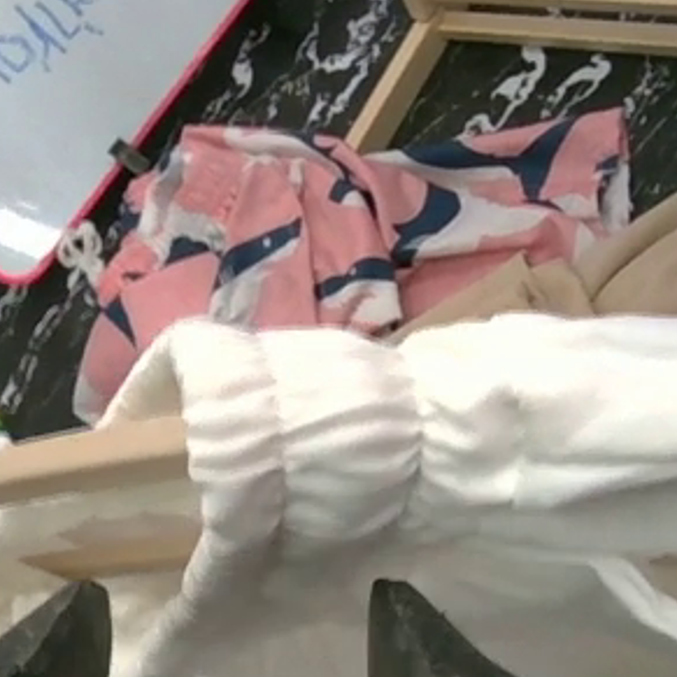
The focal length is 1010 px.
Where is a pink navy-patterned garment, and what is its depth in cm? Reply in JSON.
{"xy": [289, 231], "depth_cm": 56.3}
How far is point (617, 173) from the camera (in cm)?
53.3
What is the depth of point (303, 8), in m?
0.728
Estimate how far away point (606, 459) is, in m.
0.122
